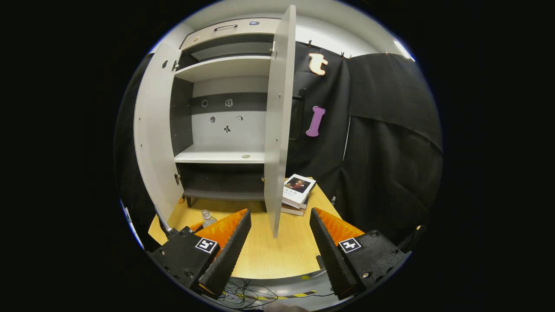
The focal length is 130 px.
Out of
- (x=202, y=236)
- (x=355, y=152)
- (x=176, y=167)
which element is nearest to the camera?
(x=202, y=236)

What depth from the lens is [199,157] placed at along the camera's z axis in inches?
20.88

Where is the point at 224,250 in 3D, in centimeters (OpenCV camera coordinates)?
(-3.9, 7.0, 6.9)

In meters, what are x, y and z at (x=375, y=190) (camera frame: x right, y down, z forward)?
(0.807, 0.229, 0.824)

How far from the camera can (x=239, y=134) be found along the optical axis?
70.5 centimetres

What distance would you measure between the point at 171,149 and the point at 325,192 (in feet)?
4.760

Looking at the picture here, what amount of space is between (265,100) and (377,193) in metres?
1.119

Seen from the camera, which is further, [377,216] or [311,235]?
[377,216]

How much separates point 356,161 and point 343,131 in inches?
13.61

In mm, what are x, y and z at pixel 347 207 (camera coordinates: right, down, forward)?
(715, 482, 1140)

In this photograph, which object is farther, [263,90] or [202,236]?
[263,90]

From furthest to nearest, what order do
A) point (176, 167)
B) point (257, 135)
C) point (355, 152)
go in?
point (355, 152) → point (257, 135) → point (176, 167)

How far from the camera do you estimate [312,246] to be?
17.88 inches

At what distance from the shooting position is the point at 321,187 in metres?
1.347

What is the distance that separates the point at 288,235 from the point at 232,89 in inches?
35.19

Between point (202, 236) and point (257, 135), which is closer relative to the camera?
point (202, 236)

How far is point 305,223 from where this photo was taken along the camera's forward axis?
0.594 meters

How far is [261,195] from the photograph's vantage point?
61.9cm

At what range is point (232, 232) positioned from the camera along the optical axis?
9.9cm

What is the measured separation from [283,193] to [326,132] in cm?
76.5

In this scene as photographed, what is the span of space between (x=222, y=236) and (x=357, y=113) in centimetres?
127.2

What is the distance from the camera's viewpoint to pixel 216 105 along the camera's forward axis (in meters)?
0.601

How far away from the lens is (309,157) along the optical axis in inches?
46.33
